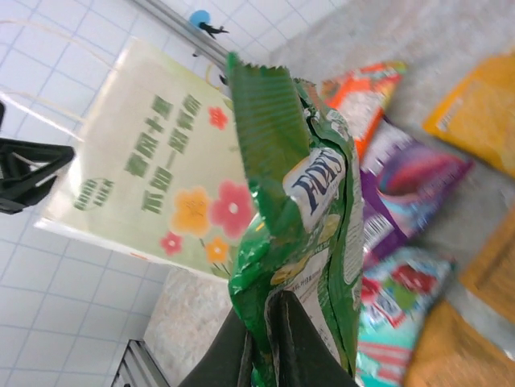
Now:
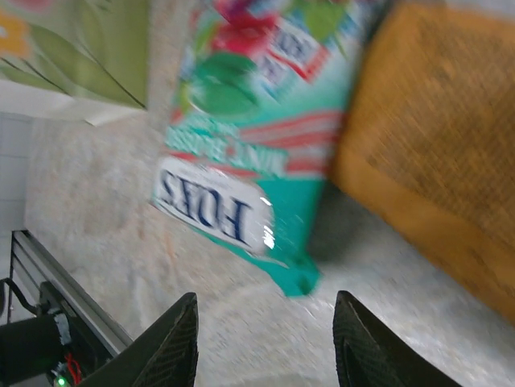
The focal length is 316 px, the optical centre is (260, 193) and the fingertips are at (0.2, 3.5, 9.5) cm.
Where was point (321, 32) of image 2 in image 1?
[402, 305]
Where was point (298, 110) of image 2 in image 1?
[388, 341]
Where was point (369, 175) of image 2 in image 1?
out of view
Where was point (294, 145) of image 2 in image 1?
[384, 361]
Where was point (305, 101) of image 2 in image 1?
[391, 338]
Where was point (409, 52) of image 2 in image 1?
[447, 332]
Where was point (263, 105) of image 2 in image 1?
[367, 331]
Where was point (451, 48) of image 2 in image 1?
[464, 341]
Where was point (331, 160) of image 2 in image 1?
[404, 377]
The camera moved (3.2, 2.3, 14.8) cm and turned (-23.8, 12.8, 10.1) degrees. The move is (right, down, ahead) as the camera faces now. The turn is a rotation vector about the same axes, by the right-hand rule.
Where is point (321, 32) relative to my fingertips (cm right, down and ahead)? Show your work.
Match in image 1: (402, 305)
Lens distortion: small
Corrected for the turn = (402, 305) rotated by (23.8, -12.8, -10.1) degrees = (324, 149)
Shift in y = 149 - 32 = 117 px
Pixels from centre = 149 - 193 = -44 px
Depth = (focal length × move down - pixels from centre × move ahead) / shift = (316 × 2.3 - (-44) × 14.8) / 117 = (726.8 - (-651.2)) / 117 = 1378 / 117 = 11.8 cm
Right of the camera = (x - centre x) × depth / focal length = (321 - 260) × 11.8 / 316 = 2.3 cm
Down from the camera = (y - centre y) × depth / focal length = (32 - 193) × 11.8 / 316 = -6.0 cm
Offset = (right, down, depth) - fingertips = (2.3, -6.0, 11.8) - (0.2, 3.5, 9.5) = (2.1, -9.5, 2.3) cm
Would the fingertips close on that exact spot? no
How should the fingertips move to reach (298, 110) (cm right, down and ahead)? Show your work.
Match in image 1: (388, 341)
Lens distortion: small
Corrected for the turn = (388, 341) rotated by (23.8, -12.8, -10.1) degrees = (314, 181)
Shift in y = 181 - 110 = 71 px
Pixels from centre = 181 - 193 = -12 px
Depth = (focal length × move down - pixels from centre × move ahead) / shift = (316 × 2.3 - (-12) × 14.8) / 71 = (726.8 - (-177.6)) / 71 = 904.4 / 71 = 12.7 cm
Right of the camera = (x - centre x) × depth / focal length = (298 - 260) × 12.7 / 316 = 1.5 cm
Down from the camera = (y - centre y) × depth / focal length = (110 - 193) × 12.7 / 316 = -3.3 cm
Offset = (right, down, depth) - fingertips = (1.5, -3.3, 12.7) - (0.2, 3.5, 9.5) = (1.3, -6.8, 3.2) cm
Would the fingertips close on that exact spot? no
